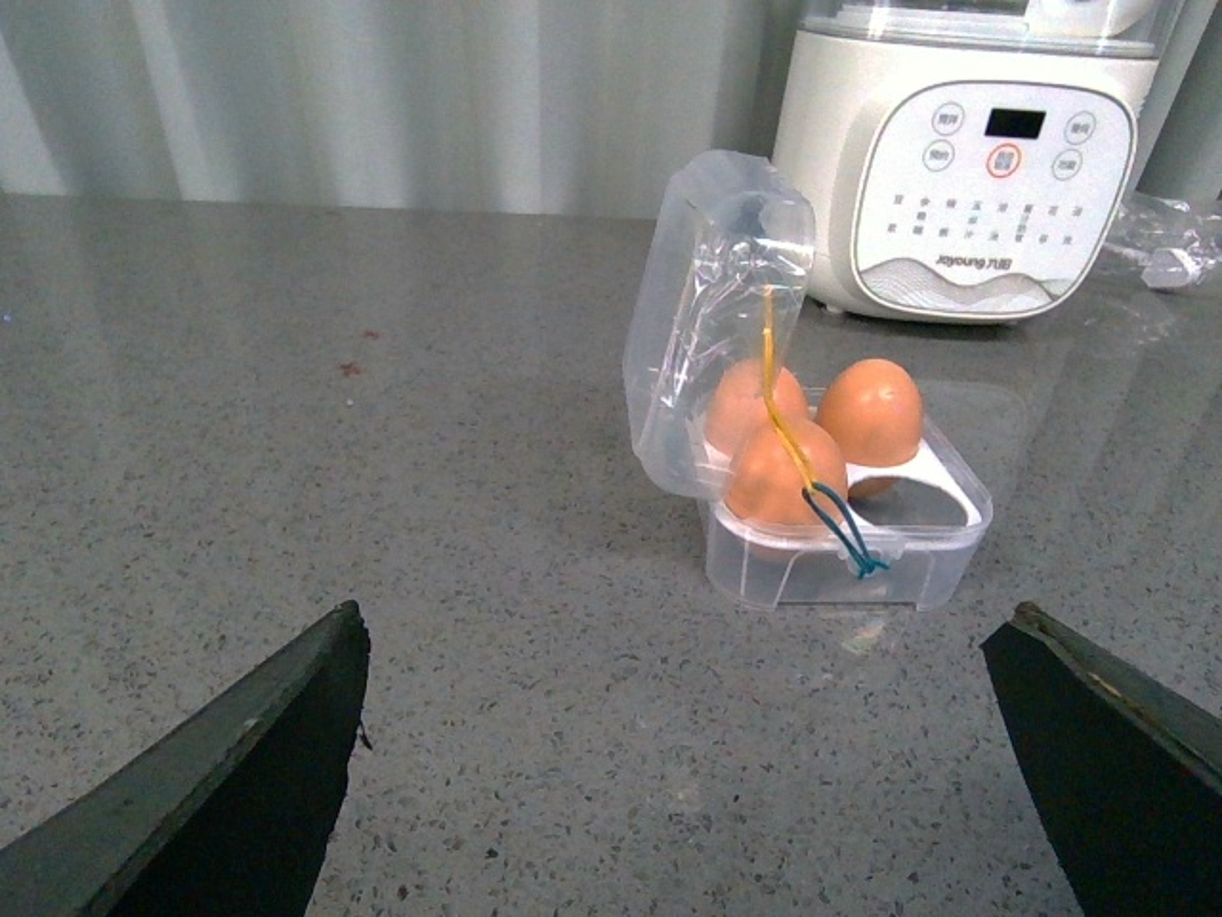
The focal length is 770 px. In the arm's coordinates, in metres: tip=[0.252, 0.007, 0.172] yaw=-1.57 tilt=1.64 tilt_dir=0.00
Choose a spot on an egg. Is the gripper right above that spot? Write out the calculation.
Egg: at (871, 409)
Going straight down, the gripper lands: below the picture
Gap right in the picture ≈ 0.091 m
Gap up in the picture ≈ 0.182 m
Picture right, in the arm's axes = (cos(yaw), sin(yaw)) = (cos(-1.57), sin(-1.57)) = (0.001, -1.000)
Picture up, in the arm's axes = (-sin(yaw), cos(yaw)) = (1.000, 0.001)
Move = gap right × picture right + gap up × picture up = 0.091 × (0.001, -1.000) + 0.182 × (1.000, 0.001) = (0.182, -0.091) m
Goal = tip + move = (0.252, 0.007) + (0.182, -0.091) = (0.434, -0.084) m
Length of the move = √(0.182² + (-0.091)²) = 0.203 m
Lined up (within 0.02 m)? 0.203 ≥ 0.02, so no
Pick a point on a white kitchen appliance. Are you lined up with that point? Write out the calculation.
White kitchen appliance: at (957, 138)
Going straight down, the gripper lands: below the picture
Gap right in the picture ≈ 0.185 m
Gap up in the picture ≈ 0.374 m
Picture right, in the arm's axes = (cos(yaw), sin(yaw)) = (cos(-1.57), sin(-1.57)) = (0.001, -1.000)
Picture up, in the arm's axes = (-sin(yaw), cos(yaw)) = (1.000, 0.001)
Move = gap right × picture right + gap up × picture up = 0.185 × (0.001, -1.000) + 0.374 × (1.000, 0.001) = (0.374, -0.185) m
Goal = tip + move = (0.252, 0.007) + (0.374, -0.185) = (0.626, -0.178) m
Length of the move = √(0.374² + (-0.185)²) = 0.417 m
Lined up (within 0.02 m)? 0.417 ≥ 0.02, so no
